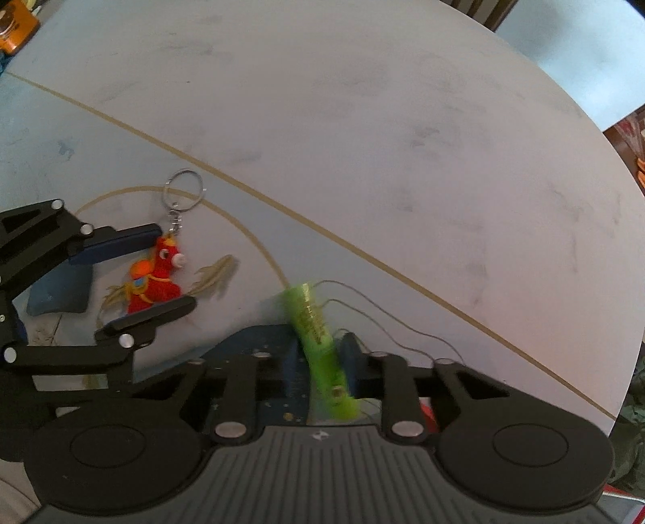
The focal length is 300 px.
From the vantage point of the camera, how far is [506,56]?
0.563 ft

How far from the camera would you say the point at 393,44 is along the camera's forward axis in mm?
164

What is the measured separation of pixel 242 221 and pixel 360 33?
0.163 m

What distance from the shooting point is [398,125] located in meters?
0.168

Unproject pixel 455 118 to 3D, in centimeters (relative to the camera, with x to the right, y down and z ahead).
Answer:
(8.6, -11.0, 16.9)

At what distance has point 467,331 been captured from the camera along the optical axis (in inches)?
6.81

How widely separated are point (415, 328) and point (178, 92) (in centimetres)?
22.7

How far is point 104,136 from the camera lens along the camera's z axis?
16.1 centimetres

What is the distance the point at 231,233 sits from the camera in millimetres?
168

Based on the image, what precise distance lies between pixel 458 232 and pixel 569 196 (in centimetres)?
11.6

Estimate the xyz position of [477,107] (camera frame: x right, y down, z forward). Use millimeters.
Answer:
(106, -123, 168)

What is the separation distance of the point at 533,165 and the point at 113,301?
0.313m

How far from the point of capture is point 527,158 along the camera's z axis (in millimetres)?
171

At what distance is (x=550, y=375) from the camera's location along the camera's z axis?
0.176 metres

